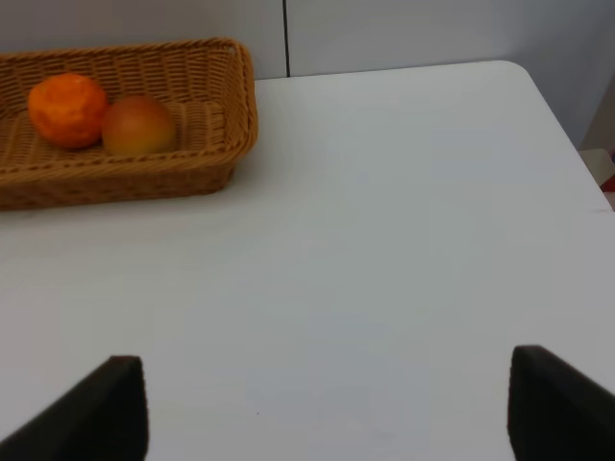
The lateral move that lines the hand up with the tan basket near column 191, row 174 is 0.11 metres left.
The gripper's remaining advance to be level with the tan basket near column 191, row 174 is 0.40 metres.
